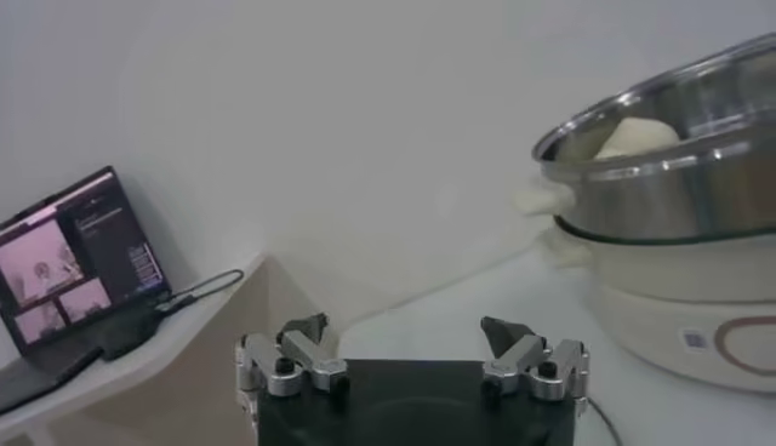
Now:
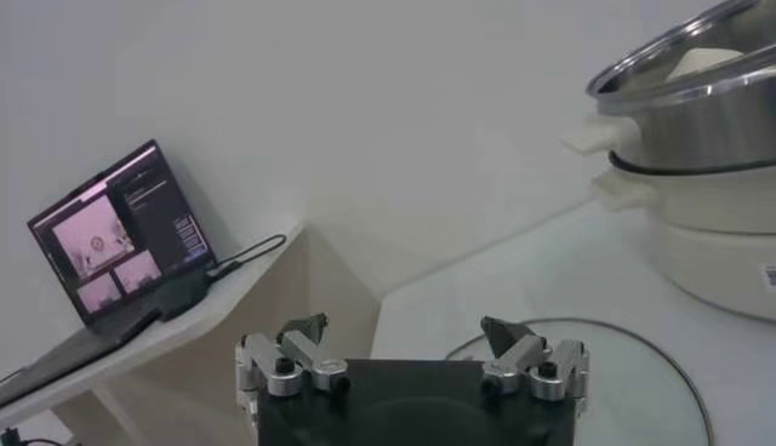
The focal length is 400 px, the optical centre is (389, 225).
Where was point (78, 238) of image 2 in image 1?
[21, 263]
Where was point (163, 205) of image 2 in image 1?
[116, 233]
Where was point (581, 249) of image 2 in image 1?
[532, 293]
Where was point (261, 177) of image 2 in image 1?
[222, 208]
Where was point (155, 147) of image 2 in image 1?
[112, 173]
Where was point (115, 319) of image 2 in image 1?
[57, 351]
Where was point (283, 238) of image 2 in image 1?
[240, 273]
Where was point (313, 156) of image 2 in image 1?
[276, 190]
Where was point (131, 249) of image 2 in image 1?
[79, 276]
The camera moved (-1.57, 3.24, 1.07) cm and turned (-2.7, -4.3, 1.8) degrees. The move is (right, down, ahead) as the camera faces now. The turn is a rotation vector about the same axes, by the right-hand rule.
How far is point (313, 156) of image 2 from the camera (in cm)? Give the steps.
In image 1: (276, 190)
Lens distortion: small
Corrected for the turn = (276, 190) rotated by (2.7, 4.3, -1.8) degrees = (306, 175)
Parallax in y = 175 - 156 = 19 px
Pixels from centre = 175 - 225 = -50 px
Depth = (focal length * move down - pixels from centre * move ahead) / parallax = (400 * 3.24 - (-50) * 1.07) / 19 = (1296 - (-53.5)) / 19 = 1349.5 / 19 = 71.0 cm
